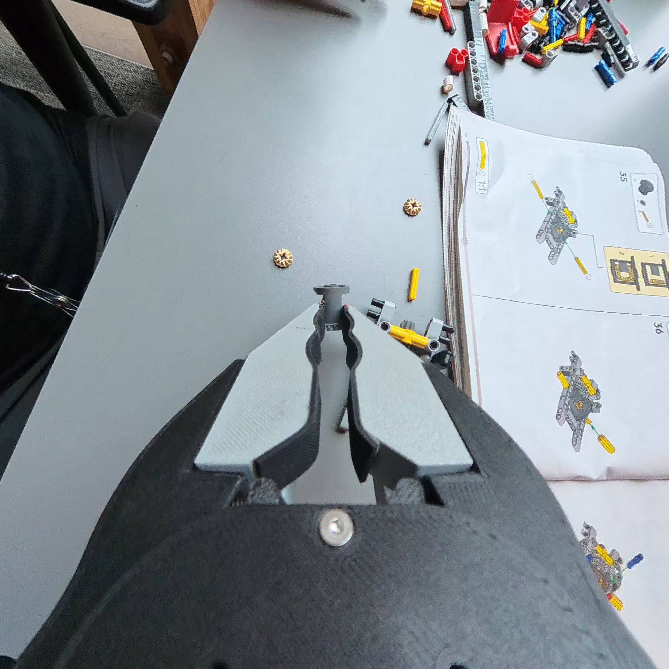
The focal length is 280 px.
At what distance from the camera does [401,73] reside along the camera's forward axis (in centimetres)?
22.8

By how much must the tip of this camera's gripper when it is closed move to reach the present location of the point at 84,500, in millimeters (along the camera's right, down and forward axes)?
(-138, 106, 3)

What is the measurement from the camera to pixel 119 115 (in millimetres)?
725

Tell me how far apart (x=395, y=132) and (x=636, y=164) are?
216 mm

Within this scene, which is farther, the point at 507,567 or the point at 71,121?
the point at 71,121

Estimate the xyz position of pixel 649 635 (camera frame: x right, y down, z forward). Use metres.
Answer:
(0.202, 0.194, 0.181)

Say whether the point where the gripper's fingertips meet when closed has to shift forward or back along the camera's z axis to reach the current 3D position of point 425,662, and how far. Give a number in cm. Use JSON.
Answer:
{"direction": "back", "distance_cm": 11.6}

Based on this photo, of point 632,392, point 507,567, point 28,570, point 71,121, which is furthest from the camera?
point 71,121

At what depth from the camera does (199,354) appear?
6.92 inches

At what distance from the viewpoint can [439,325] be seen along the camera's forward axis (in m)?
0.182

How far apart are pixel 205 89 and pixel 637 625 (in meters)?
0.465

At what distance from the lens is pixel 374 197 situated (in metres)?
0.208

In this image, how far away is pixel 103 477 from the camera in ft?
0.520

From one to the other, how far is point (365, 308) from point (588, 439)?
174 mm

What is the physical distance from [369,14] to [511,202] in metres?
0.197

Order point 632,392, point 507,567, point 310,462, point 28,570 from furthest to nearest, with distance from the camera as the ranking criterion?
point 632,392
point 28,570
point 310,462
point 507,567

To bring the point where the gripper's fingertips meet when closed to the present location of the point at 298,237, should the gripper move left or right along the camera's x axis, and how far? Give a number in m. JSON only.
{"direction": "left", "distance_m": 0.025}

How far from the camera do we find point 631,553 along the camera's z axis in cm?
18.7

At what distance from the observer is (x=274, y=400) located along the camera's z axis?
0.264ft

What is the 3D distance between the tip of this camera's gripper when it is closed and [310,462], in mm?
92

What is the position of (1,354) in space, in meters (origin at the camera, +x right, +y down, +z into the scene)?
(-0.259, 0.015, 0.219)

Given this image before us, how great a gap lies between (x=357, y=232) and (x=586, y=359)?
0.189 m

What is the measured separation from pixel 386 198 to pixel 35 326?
301 mm

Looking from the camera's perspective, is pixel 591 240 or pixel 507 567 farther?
pixel 591 240

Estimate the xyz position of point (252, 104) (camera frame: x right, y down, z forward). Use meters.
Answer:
(-0.061, -0.170, 0.207)

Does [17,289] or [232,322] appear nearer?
[232,322]

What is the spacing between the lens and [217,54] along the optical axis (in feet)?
0.686
